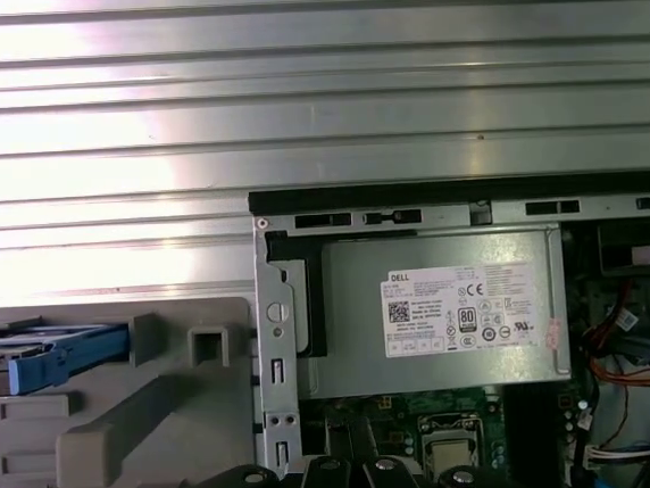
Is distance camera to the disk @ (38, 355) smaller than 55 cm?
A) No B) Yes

B

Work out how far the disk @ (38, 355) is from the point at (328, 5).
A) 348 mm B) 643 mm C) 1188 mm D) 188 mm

A

